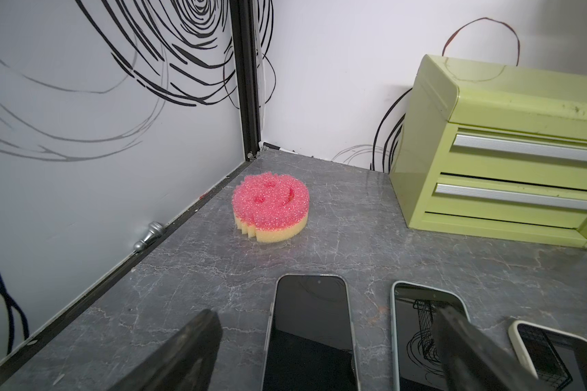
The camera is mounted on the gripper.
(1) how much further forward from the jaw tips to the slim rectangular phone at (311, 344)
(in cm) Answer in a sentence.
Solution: I'd say 5.5 cm.
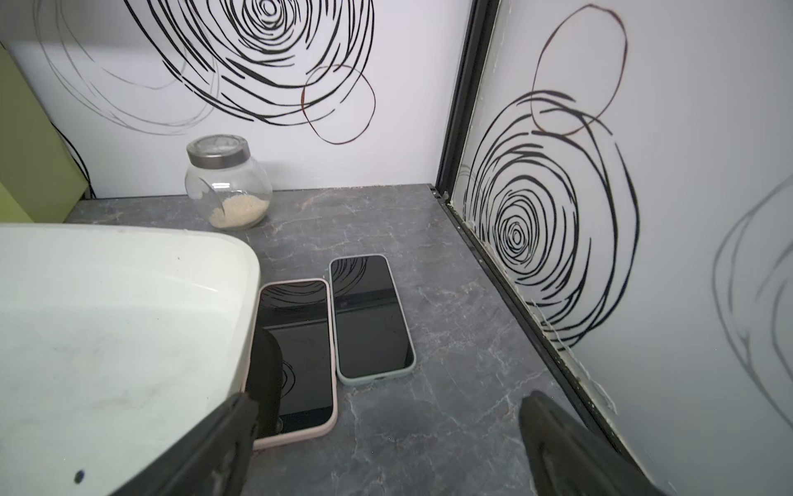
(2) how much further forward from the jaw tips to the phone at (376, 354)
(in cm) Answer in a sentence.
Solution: I'd say 12.9 cm.
